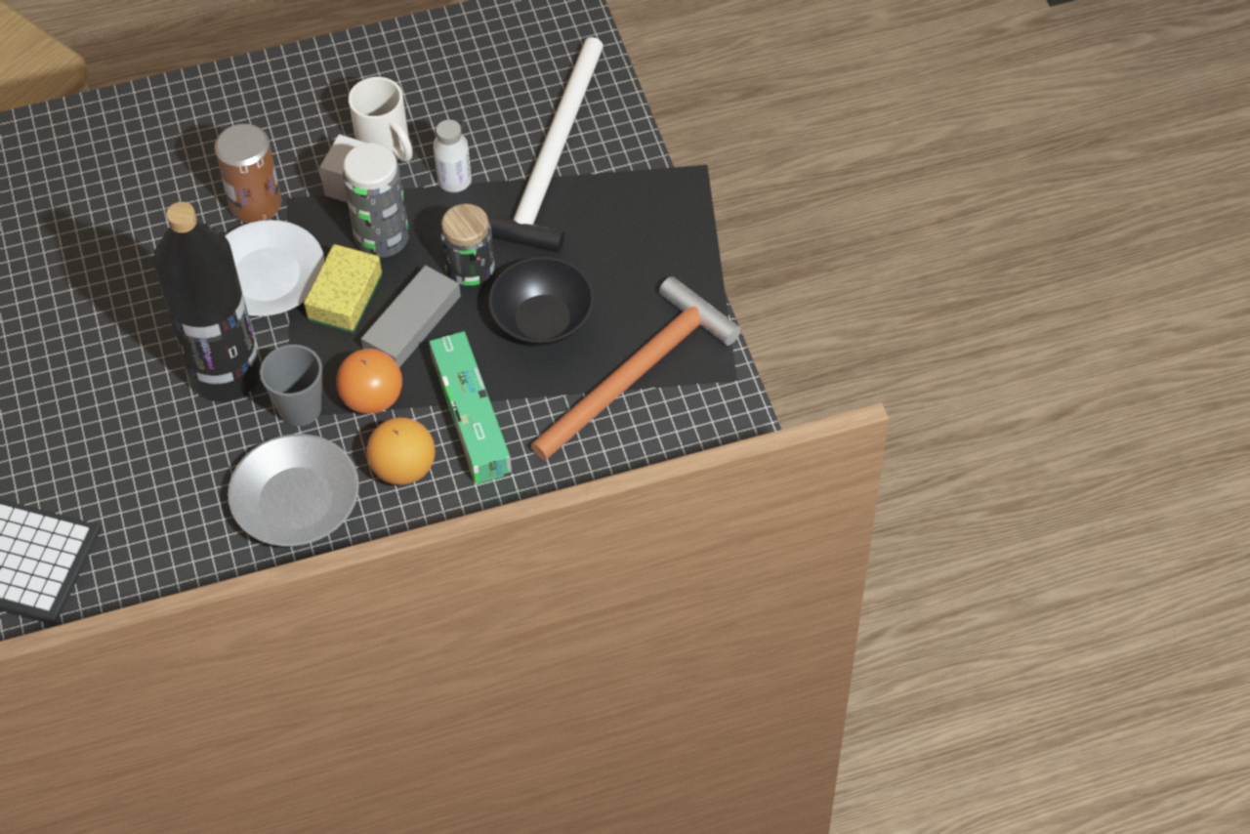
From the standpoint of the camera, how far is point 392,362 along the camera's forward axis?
2.795 m

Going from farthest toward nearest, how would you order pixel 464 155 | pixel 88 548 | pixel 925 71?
pixel 925 71 → pixel 464 155 → pixel 88 548

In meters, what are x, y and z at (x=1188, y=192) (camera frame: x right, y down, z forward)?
(0.967, -0.384, 4.077)

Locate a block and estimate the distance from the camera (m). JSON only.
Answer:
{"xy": [412, 314], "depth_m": 2.869}

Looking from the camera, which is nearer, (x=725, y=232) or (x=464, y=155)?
(x=464, y=155)

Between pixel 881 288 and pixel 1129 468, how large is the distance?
51.6cm

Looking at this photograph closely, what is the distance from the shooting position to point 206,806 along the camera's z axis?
2603 mm

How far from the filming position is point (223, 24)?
4.319 m

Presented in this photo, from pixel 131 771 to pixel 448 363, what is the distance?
62.6 cm

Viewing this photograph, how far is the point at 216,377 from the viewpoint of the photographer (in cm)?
279.5

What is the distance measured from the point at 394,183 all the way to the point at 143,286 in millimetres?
350

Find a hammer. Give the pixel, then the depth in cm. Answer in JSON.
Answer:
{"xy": [549, 161], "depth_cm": 299.9}

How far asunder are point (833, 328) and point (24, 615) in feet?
5.445

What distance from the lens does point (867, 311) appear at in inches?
155.62

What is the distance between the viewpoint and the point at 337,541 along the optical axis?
273.3 cm

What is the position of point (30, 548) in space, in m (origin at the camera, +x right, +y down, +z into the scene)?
(-0.678, 0.150, 2.715)

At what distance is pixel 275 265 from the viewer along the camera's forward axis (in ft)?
9.653

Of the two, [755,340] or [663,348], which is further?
[755,340]

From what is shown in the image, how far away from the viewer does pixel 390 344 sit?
2.847m
